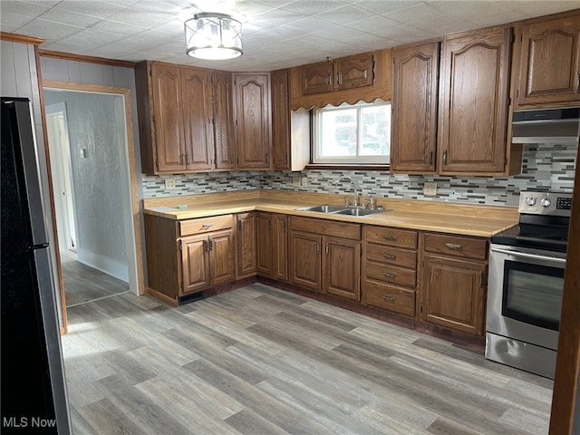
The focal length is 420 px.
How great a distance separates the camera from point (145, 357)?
295 cm

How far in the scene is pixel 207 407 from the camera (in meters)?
2.36

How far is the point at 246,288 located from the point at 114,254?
65.2 inches

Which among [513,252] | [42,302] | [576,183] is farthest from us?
[513,252]

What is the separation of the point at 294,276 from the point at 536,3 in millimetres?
2866

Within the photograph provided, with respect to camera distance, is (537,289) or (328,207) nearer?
(537,289)

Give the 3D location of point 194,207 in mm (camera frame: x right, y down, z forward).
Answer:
(-991, -108, 4348)

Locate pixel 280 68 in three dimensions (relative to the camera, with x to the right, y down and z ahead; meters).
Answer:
(-0.10, -1.51, 4.25)

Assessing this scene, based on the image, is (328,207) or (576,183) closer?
(576,183)

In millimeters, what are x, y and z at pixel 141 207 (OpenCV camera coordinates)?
(-1472, -95, 4168)

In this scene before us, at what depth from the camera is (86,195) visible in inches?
205

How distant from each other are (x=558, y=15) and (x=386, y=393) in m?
2.55

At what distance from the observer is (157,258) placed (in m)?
4.09

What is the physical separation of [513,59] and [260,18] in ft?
5.67

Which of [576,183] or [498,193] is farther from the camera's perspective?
[498,193]

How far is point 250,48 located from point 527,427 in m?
3.14

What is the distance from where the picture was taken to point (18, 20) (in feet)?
8.44

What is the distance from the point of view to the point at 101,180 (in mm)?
4770

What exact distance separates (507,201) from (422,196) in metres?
0.70

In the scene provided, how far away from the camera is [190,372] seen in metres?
2.73

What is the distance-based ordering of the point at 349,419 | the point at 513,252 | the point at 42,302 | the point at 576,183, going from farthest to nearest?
the point at 513,252, the point at 349,419, the point at 42,302, the point at 576,183

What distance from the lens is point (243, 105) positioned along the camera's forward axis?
4484mm

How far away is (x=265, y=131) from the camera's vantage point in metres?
4.52
